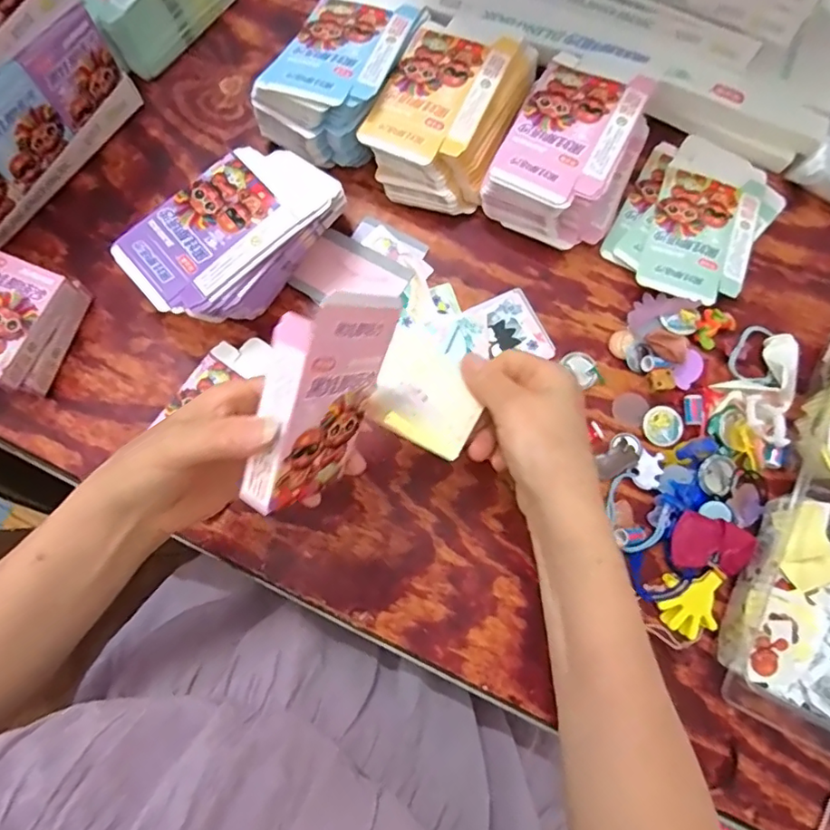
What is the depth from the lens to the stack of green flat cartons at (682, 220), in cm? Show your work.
Edges: (726, 150), (655, 290)
Physical size across the line of sight ≈ 13.4 cm
Size in pixels = √((726 - 655)² + (290 - 150)²) = 157 px
Focal length ≈ 550 px
Distance from the camera = focal length × physical size / size in pixels = 550 × 13.4 / 157 = 46.9 cm
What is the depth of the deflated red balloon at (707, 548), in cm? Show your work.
Edges: (670, 536), (750, 559)
Physical size across the line of sight ≈ 6.0 cm
Size in pixels = √((750 - 670)² + (559 - 536)²) = 83 px
Distance from the camera = focal length × physical size / size in pixels = 550 × 6.0 / 83 = 39.8 cm
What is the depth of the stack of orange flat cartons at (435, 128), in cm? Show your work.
Edges: (480, 20), (399, 204)
Physical size across the line of sight ≈ 16.9 cm
Size in pixels = √((480 - 399)² + (204 - 20)²) = 201 px
Distance from the camera = focal length × physical size / size in pixels = 550 × 16.9 / 201 = 46.2 cm
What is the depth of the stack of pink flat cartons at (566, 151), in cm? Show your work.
Edges: (600, 75), (531, 239)
Physical size across the line of sight ≈ 14.8 cm
Size in pixels = √((600 - 531)² + (239 - 75)²) = 178 px
Distance from the camera = focal length × physical size / size in pixels = 550 × 14.8 / 178 = 45.7 cm
